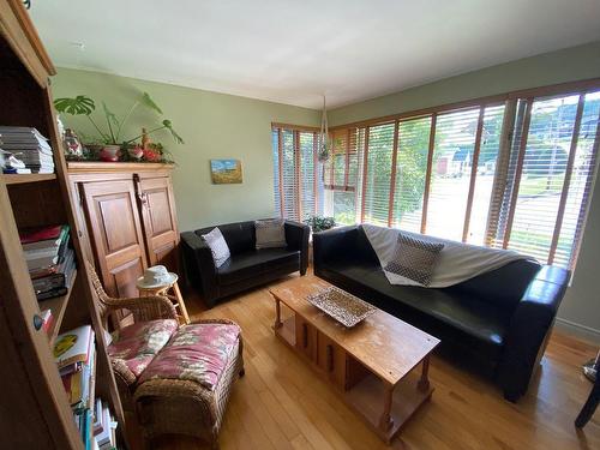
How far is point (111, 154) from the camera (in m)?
1.892
